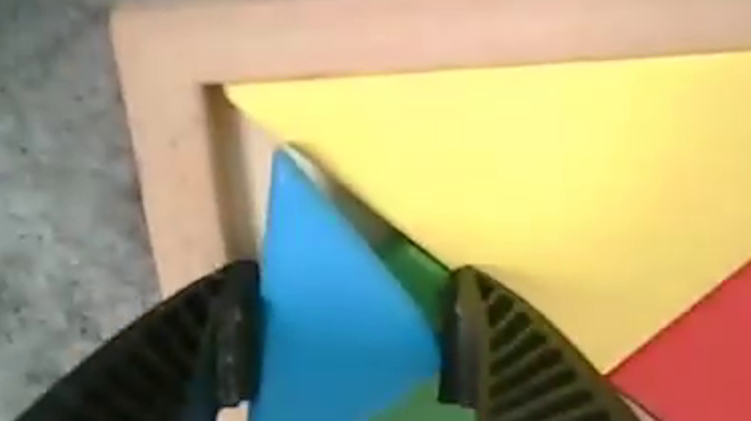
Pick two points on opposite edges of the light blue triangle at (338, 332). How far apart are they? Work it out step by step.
Actual span: about 2.2 cm
Edge pixels: (265, 326), (436, 340)
Apparent span = sqrt((436 - 265)^2 + (340 - 326)^2) = 172 px
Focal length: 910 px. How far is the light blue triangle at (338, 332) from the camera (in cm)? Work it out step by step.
Distance = focal length * actual span / apparent span = 910 * 2.2 / 172 = 11.6 cm
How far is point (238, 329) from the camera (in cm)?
11.2
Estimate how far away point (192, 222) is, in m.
0.124
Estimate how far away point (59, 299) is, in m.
0.139
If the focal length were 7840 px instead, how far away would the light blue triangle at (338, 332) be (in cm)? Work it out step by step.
Distance = focal length * actual span / apparent span = 7840 * 2.2 / 172 = 100.3 cm
